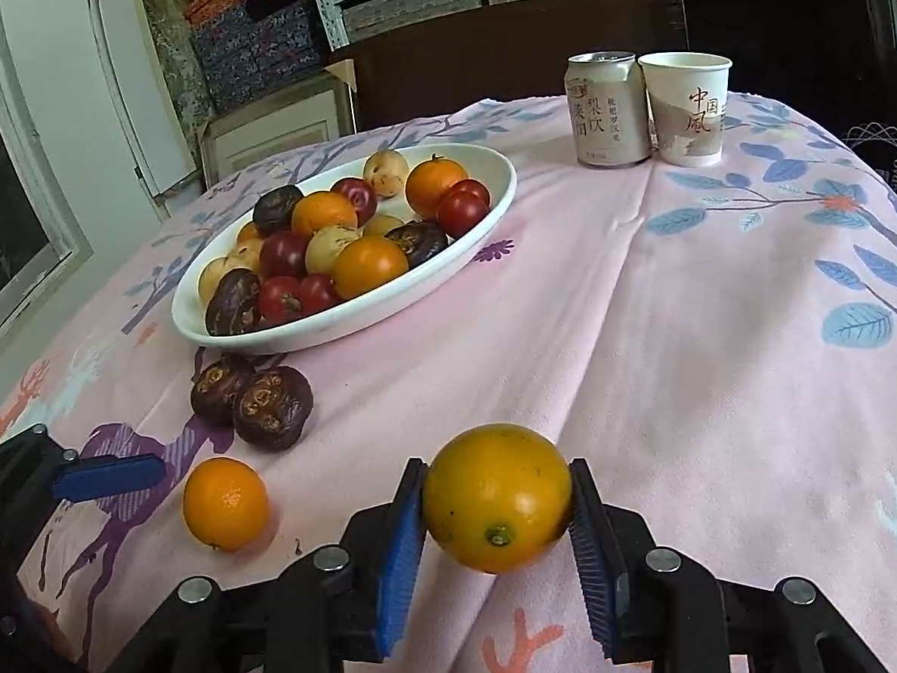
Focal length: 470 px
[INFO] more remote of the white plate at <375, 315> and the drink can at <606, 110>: the drink can
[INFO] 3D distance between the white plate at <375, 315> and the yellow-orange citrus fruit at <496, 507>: 15.0 cm
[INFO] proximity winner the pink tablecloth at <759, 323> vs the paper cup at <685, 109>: the pink tablecloth
